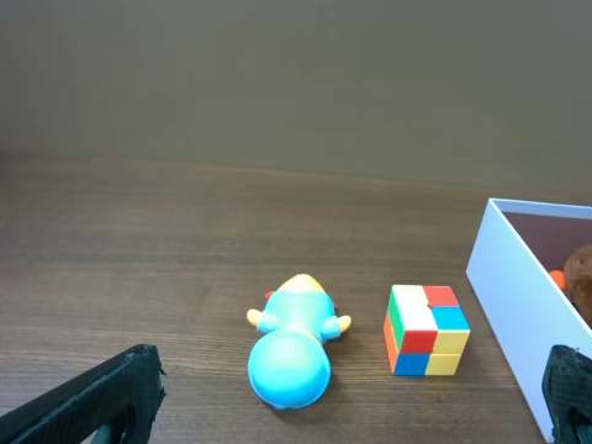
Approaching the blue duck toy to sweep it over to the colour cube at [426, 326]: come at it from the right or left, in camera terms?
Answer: left
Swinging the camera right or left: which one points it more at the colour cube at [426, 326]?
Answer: right
